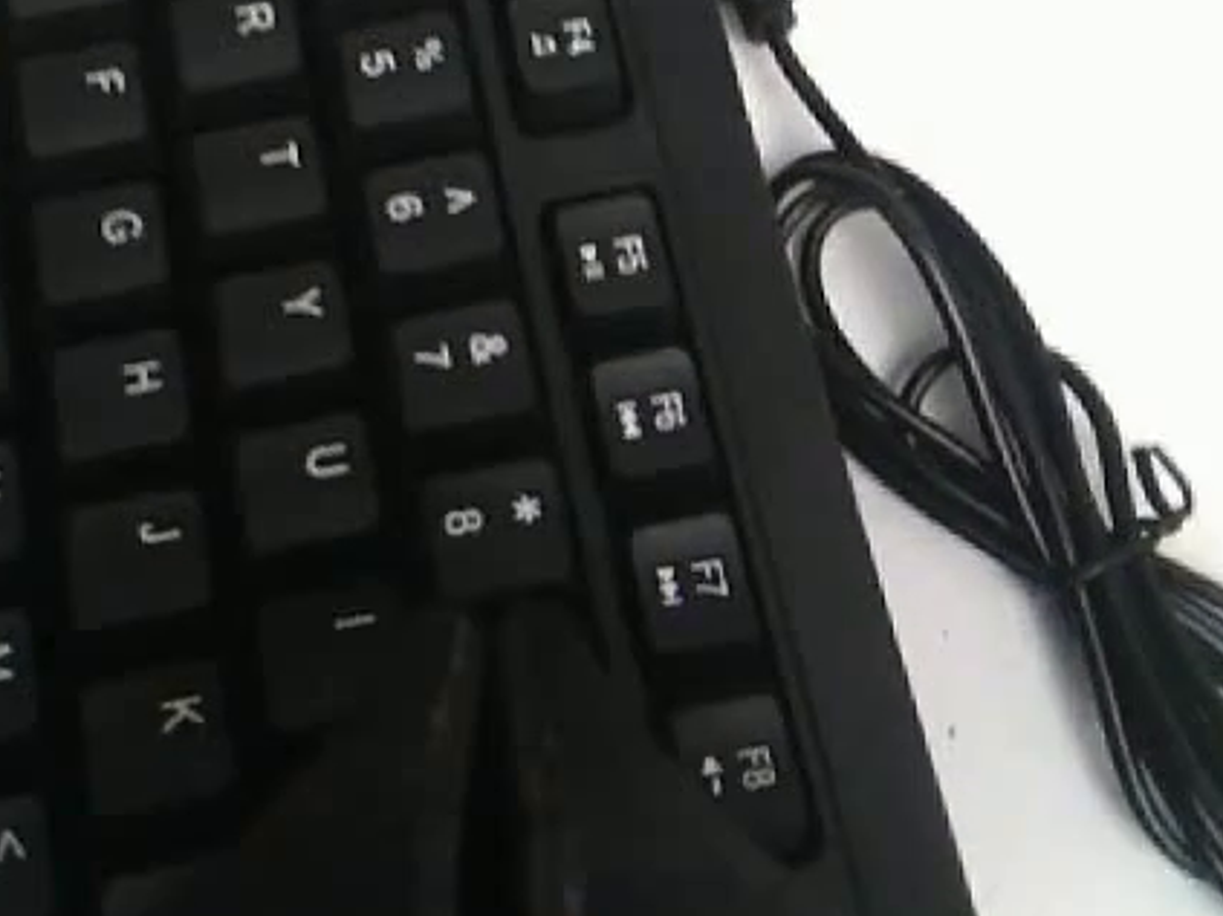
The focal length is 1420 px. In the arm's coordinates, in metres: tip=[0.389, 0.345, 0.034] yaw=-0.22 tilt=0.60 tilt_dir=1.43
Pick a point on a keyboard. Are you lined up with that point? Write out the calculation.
Keyboard: pixel (166, 215)
Where the gripper would land if it went straight down: (493, 779)
Offset right in the picture ≈ -0.038 m
Offset up in the picture ≈ 0.061 m
Picture right, in the arm's axes = (cos(yaw), sin(yaw)) = (cos(-0.22), sin(-0.22)) = (0.976, -0.218)
Picture up, in the arm's axes = (-sin(yaw), cos(yaw)) = (0.218, 0.976)
Move = offset right * picture right + offset up * picture up = -0.038 * (0.976, -0.218) + 0.061 * (0.218, 0.976) = (-0.024, 0.068) m
Goal = tip + move = (0.389, 0.345) + (-0.024, 0.068) = (0.365, 0.413) m
Length of the move = sqrt((-0.024)^2 + 0.068^2) = 0.072 m
Lined up (within 0.02 m)? 0.072 >= 0.02, so no
